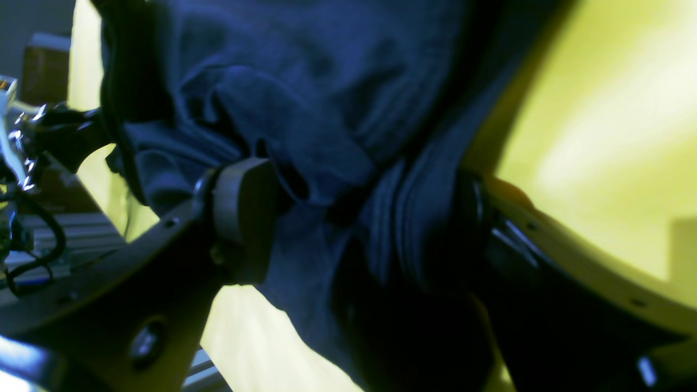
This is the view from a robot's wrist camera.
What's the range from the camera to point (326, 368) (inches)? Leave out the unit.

5.6

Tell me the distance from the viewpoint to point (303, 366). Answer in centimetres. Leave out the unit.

15.3

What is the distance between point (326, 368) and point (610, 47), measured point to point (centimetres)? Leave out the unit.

15.7

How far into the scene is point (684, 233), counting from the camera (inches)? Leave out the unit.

2.6

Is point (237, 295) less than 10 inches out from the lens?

Yes

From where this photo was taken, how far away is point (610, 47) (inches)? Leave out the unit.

2.8

